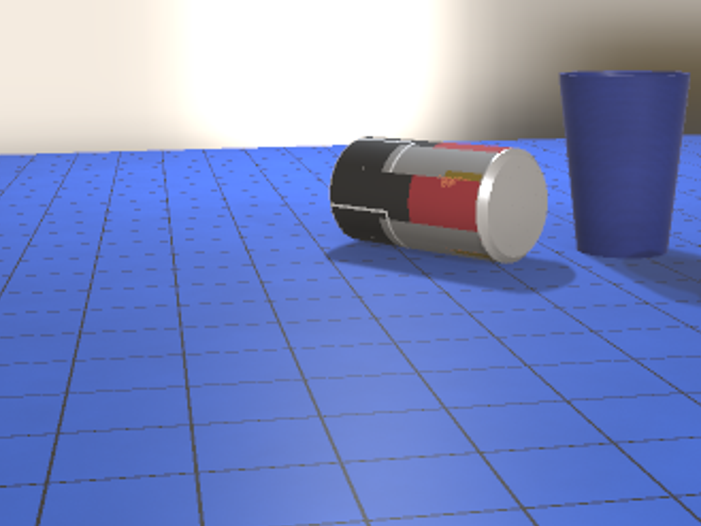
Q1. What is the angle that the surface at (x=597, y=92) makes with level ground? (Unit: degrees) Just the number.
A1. 84

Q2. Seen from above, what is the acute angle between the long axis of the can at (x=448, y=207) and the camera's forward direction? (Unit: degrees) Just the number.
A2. 46

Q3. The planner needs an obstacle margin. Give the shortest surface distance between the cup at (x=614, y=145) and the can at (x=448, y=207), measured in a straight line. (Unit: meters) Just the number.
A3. 0.019

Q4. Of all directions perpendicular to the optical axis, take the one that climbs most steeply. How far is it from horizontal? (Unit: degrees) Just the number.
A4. 79

